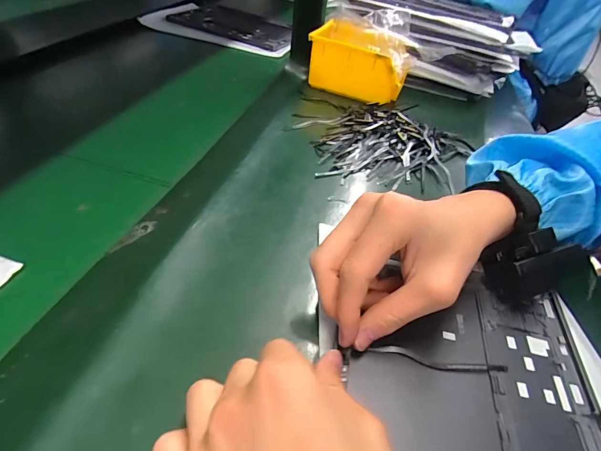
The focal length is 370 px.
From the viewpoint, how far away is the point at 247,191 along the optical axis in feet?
1.133

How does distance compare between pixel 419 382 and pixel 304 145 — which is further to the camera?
pixel 304 145

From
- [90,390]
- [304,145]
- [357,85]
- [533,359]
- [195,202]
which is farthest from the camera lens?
[357,85]

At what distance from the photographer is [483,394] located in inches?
9.09

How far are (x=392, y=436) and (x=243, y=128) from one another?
33.7cm

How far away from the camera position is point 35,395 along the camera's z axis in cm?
19.4

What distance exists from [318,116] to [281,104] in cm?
5.4

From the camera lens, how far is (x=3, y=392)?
7.62 inches

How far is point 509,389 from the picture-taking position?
0.235m

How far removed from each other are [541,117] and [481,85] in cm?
65.3

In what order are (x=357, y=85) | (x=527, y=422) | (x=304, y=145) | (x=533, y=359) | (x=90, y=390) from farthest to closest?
(x=357, y=85), (x=304, y=145), (x=533, y=359), (x=527, y=422), (x=90, y=390)

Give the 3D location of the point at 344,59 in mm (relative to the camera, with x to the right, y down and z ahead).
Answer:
(59, -225, 498)

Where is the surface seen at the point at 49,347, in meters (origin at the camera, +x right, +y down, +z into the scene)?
(-0.144, 0.070, 0.211)

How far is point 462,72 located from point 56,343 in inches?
23.73

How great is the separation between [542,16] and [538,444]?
1.054 metres

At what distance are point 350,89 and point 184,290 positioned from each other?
389mm

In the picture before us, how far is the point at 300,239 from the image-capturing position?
316 millimetres

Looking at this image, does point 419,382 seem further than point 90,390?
Yes

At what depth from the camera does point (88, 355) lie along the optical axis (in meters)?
0.211

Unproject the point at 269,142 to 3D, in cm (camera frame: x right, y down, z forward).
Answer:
(-3.4, -9.3, 41.0)

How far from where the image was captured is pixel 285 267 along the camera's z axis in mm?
291

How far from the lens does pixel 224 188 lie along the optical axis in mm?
342

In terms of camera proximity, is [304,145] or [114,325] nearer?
[114,325]
